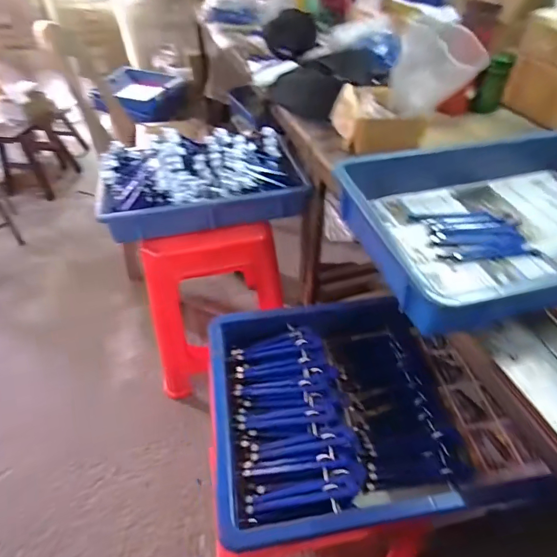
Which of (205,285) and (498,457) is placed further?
(205,285)

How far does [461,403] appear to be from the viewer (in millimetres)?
550

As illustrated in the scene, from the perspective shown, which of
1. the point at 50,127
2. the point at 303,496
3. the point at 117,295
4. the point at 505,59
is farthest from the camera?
the point at 50,127

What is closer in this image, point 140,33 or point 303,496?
point 303,496

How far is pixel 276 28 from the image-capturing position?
1.169 m

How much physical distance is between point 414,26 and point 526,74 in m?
0.536

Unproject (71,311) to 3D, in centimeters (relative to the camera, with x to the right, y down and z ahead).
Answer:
(-67.6, 10.9, 126.0)

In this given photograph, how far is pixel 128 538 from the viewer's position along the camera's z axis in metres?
0.859

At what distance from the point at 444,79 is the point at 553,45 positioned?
1.473ft

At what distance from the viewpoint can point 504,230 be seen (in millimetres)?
555

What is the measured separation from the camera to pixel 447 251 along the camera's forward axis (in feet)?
1.703

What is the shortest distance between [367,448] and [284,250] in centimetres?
75.6

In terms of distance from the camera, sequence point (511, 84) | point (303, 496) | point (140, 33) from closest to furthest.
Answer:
point (303, 496), point (511, 84), point (140, 33)

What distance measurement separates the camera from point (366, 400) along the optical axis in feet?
1.804

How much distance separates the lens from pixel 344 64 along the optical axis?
2.943ft

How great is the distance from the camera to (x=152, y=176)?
78.7 cm

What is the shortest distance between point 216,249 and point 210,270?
0.054 meters

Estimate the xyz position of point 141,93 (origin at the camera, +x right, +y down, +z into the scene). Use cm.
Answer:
(-76.6, -103.2, 215.6)

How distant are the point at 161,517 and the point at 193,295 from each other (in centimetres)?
68.7

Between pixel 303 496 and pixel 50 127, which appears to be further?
pixel 50 127

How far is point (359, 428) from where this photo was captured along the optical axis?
513 millimetres

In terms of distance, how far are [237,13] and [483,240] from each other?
159.9 centimetres

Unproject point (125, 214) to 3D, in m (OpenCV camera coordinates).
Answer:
(-0.305, -0.128, 0.769)
